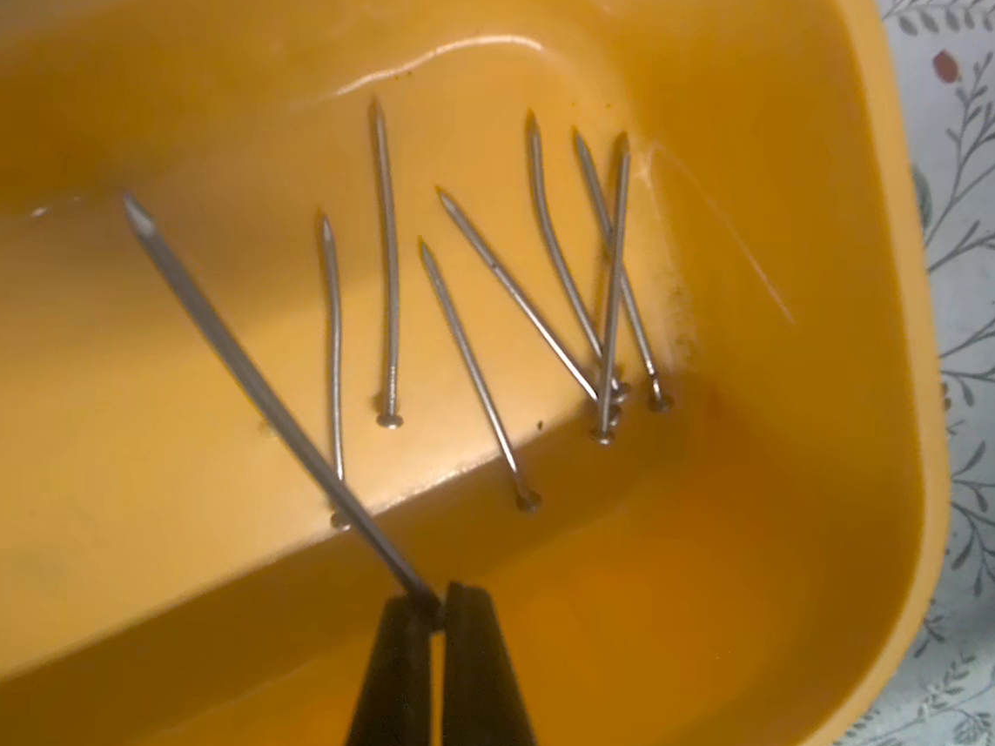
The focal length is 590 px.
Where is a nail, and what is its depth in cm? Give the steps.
Location: (525, 495)
Opposite edges: (421, 256), (532, 510)
Size in the image = √((532 - 421)² + (510 - 256)²) = 277 px
True size ≈ 7.2 cm
Depth = focal length × true size / size in the image = 590 × 7.2 / 277 = 15.3 cm
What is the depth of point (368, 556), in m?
0.156
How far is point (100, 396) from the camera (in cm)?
13.8
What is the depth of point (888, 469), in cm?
10.8
